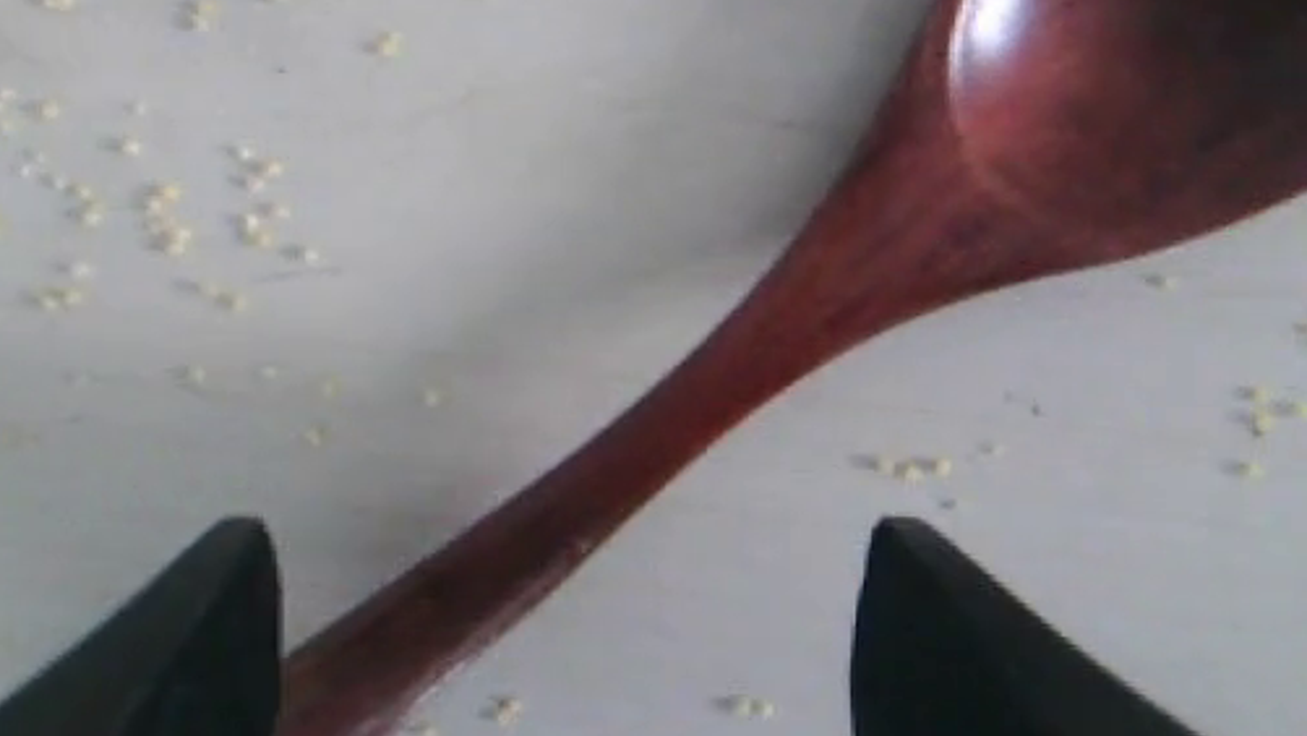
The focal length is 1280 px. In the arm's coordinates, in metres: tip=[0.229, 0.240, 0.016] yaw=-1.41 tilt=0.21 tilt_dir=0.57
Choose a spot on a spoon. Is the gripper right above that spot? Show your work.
Spoon: at (1164, 43)
Where the gripper would land: (578, 557)
Offset right in the image ≈ 0.055 m
Offset up in the image ≈ 0.053 m
Image right, in the arm's axes = (cos(yaw), sin(yaw)) = (cos(-1.41), sin(-1.41)) = (0.160, -0.987)
Image up, in the arm's axes = (-sin(yaw), cos(yaw)) = (0.987, 0.160)
Move = offset right · image right + offset up · image up = 0.055 · (0.160, -0.987) + 0.053 · (0.987, 0.160) = (0.061, -0.046) m
Target = tip + move = (0.229, 0.240) + (0.061, -0.046) = (0.290, 0.194) m
Length of the move = √(0.061² + (-0.046)²) = 0.076 m
Lined up (within 0.02 m)? 0.076 ≥ 0.02, so no
